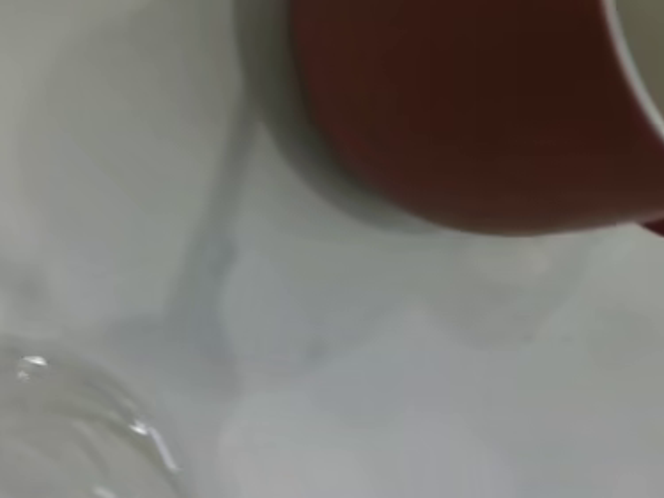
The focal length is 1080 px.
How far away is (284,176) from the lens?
0.767ft

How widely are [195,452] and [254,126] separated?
6.8 cm

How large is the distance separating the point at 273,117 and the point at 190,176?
23 mm

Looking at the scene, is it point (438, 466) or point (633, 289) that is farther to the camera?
point (633, 289)

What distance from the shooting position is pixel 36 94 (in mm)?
204

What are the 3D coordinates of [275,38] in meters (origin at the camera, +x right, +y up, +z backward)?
(-0.012, 0.045, -0.232)

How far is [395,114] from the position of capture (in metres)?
0.20

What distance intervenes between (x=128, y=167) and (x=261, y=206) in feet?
0.10

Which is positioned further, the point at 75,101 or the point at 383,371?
the point at 383,371

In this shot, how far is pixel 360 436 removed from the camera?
0.806 ft

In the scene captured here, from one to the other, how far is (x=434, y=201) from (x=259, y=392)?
5.6 centimetres

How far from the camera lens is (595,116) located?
6.68 inches

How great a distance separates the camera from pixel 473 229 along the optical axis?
220mm

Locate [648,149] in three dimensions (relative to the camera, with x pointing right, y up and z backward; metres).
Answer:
(0.050, 0.016, -0.169)

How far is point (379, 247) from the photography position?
0.25 m

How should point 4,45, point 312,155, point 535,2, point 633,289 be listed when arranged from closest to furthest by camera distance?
point 535,2 → point 4,45 → point 312,155 → point 633,289

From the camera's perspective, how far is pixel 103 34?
211 millimetres

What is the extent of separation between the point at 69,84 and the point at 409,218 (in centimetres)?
8.5

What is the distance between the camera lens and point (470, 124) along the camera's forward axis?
0.619 feet

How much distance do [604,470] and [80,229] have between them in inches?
6.28

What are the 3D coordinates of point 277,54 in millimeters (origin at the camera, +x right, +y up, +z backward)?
(-12, 42, -233)

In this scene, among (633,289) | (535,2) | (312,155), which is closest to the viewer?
(535,2)

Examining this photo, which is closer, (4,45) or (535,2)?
(535,2)
